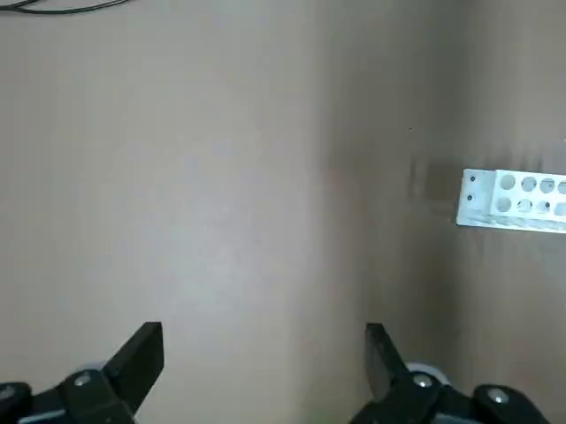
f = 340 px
What's the spatial distance between the surface at 494,109 and the surface at 299,321? Report lengths in cm. Digits only. 50.4
How far is the surface at 285,219 from me, looking through this camera? Report lengths in cm. Digits only. 60.5
Can you tell how far the surface at 551,307 is from the camera? Report lengths in cm. Digits only. 63.7
Is the gap between the camera and the surface at 494,109 smaller than 100 centimetres? True or false? True.
